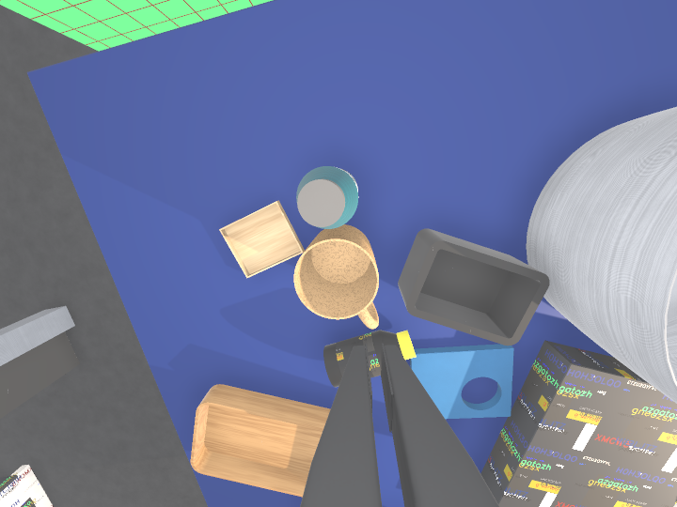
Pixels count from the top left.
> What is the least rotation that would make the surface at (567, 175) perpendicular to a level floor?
Around 5 deg
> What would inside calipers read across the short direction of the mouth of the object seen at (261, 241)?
Around 2.3 inches
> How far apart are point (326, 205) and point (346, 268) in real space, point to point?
Around 6.2 inches
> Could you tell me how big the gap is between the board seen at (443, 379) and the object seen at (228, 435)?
Around 2.7 inches
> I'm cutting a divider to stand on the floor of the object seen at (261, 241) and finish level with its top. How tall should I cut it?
Around 0.3 inches
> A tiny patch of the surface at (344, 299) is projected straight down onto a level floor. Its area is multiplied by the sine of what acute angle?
Around 1 deg
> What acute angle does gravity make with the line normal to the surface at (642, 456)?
Around 0 deg
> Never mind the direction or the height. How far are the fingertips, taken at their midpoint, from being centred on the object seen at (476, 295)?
Around 4.4 inches
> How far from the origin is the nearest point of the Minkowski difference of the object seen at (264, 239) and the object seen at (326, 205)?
Around 1.4 inches
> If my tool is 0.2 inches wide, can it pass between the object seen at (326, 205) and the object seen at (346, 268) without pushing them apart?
Yes
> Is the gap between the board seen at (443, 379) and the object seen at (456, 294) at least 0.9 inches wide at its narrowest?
Yes
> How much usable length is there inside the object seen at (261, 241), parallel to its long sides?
Around 2.7 inches
